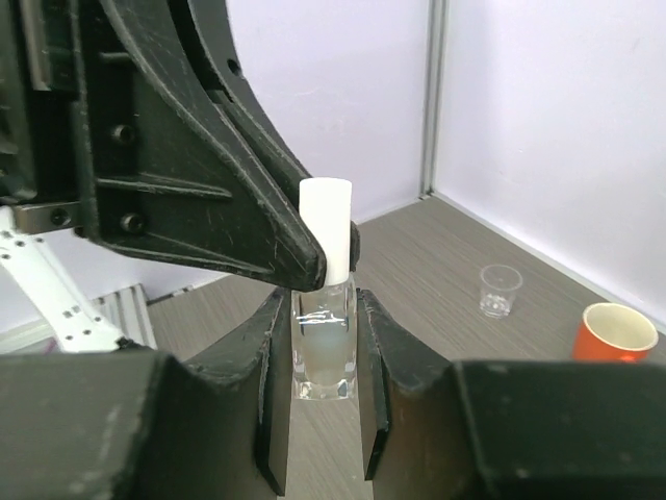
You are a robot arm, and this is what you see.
(1) Does the surface at 260,311 fall at a range of less than 6 centimeters from the camera? Reply YES or NO.
Solution: NO
(2) Give me the range from the camera to the surface at 284,311. [cm]
Solution: 11.6
(3) Is the surface at 241,380 further away from the camera than the surface at 210,235? Reply YES or NO.
Solution: NO
(4) Depth-wise, the surface at 196,208 or the surface at 531,272: which comes first?
Solution: surface at 196,208
(5) Distance of the surface at 176,140 from the lens? [cm]
Solution: 12.7
(6) Distance, the surface at 176,140 to the surface at 260,311? [cm]
Solution: 6.1
